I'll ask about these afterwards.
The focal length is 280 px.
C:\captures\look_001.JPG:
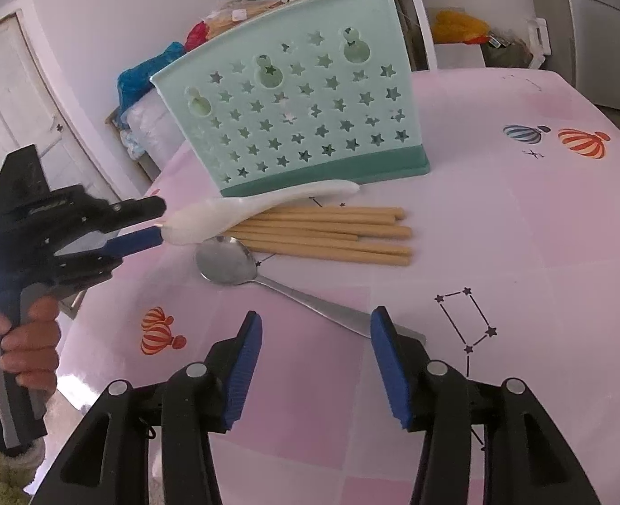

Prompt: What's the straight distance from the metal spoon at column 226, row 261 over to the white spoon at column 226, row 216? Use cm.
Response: ~4.4 centimeters

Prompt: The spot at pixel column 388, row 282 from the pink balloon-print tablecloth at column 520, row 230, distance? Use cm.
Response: ~8.9 centimeters

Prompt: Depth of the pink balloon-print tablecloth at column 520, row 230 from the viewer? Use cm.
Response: ~13.0 centimeters

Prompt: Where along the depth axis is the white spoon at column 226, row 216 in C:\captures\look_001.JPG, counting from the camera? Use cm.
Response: ~21.1 centimeters

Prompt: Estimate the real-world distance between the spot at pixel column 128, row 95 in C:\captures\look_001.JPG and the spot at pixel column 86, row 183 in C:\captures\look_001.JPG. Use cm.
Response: ~84.8 centimeters

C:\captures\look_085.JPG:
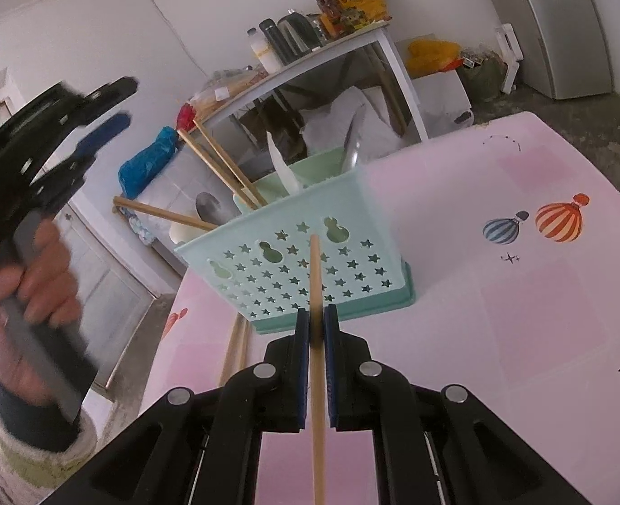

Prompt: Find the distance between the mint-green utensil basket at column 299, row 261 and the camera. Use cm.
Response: ~22.4 centimeters

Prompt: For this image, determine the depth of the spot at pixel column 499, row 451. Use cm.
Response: ~4.4 centimeters

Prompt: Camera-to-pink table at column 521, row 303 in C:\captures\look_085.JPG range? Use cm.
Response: ~17.7 centimeters

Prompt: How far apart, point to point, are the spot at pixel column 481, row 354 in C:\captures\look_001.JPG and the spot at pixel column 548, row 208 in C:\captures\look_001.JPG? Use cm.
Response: ~11.3 centimeters

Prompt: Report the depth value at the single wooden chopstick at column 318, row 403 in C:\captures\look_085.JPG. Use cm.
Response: ~11.1 centimeters

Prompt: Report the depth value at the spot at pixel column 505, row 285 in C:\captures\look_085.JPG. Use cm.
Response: ~19.7 centimeters

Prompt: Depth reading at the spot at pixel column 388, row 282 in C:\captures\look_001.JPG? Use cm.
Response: ~14.2 centimeters

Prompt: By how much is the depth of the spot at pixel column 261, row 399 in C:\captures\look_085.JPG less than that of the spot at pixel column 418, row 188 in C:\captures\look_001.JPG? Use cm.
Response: 11.0 centimeters

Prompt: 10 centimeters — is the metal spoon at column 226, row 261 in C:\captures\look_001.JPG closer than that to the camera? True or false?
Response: false

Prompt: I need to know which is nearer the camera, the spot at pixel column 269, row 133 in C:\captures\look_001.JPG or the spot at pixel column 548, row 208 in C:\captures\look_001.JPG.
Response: the spot at pixel column 548, row 208 in C:\captures\look_001.JPG

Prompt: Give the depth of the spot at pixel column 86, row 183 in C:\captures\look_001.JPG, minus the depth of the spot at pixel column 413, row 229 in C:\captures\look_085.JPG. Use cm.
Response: 98.8 centimeters

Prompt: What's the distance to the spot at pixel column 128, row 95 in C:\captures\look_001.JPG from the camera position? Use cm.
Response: ~81.9 centimeters

